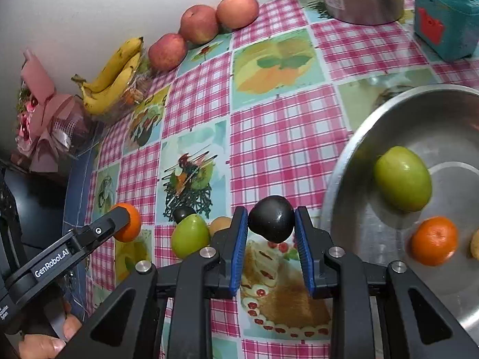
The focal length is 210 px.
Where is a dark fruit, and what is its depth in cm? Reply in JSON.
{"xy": [272, 216], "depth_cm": 11.4}
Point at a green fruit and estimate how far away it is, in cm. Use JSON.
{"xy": [402, 177], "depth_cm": 12.2}
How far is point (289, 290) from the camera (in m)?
0.157
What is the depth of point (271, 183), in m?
0.198
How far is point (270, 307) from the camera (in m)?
0.156
